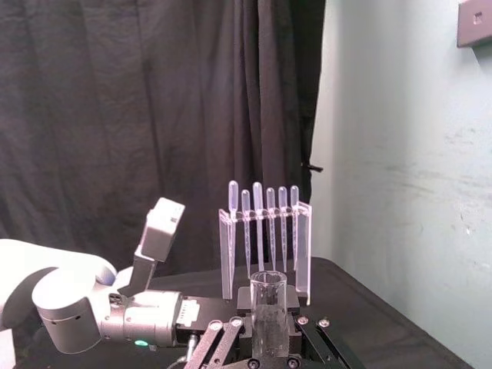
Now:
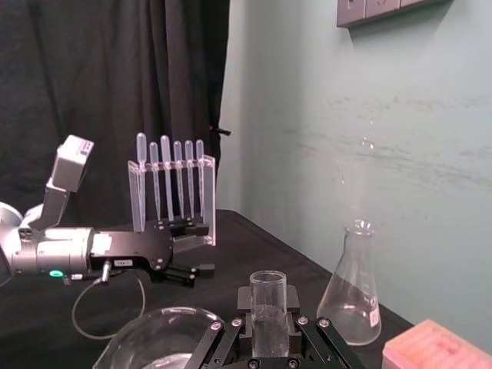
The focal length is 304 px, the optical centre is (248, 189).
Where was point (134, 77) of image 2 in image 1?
[227, 117]
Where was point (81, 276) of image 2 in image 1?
[166, 345]
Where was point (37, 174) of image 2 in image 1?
[140, 211]
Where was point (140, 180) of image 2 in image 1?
[230, 230]
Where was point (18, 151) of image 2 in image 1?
[126, 188]
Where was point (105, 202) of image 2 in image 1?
[196, 238]
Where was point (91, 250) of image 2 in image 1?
[177, 321]
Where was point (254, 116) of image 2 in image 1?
[348, 151]
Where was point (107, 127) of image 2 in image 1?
[201, 166]
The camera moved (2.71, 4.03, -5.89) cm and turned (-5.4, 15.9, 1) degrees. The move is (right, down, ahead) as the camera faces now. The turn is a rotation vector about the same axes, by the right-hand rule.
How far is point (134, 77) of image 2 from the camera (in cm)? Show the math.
In image 1: (227, 117)
Lens distortion: small
Corrected for the turn = (227, 117) rotated by (5.4, -15.9, -1) degrees = (135, 81)
Shift in y = 81 - 77 = 4 px, too small to triangulate
Depth ≈ 105.1 cm
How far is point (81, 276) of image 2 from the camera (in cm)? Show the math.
In image 1: (166, 345)
Lens distortion: small
Corrected for the turn = (166, 345) rotated by (5.4, -15.9, -1) degrees = (75, 329)
Shift in y = 329 - 276 = 53 px
Pixels from centre = 329 - 189 = 140 px
Depth = (focal length × move down - pixels from centre × move ahead) / shift = (304 × 4.03 - 140 × (-5.89)) / 53 = (1225.12 - (-824.6)) / 53 = 2049.72 / 53 = 38.7 cm
